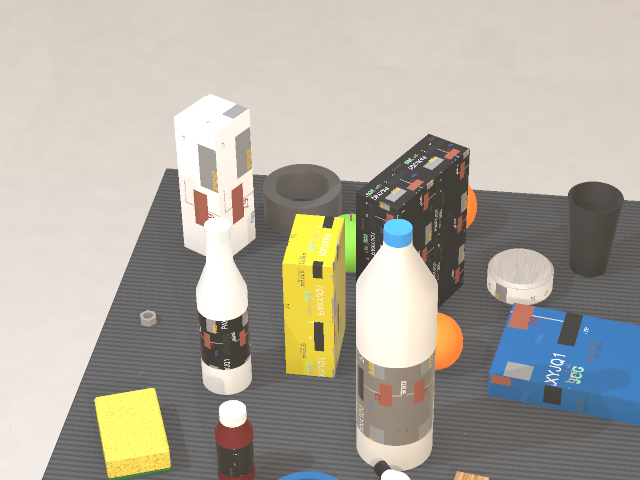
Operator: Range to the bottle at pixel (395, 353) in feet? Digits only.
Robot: 6
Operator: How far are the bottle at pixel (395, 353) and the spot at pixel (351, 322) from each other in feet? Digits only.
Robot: 1
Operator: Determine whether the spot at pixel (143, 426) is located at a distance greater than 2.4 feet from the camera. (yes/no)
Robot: yes
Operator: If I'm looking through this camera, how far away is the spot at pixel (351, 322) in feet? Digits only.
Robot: 7
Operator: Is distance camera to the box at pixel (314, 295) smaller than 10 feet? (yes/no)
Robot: yes
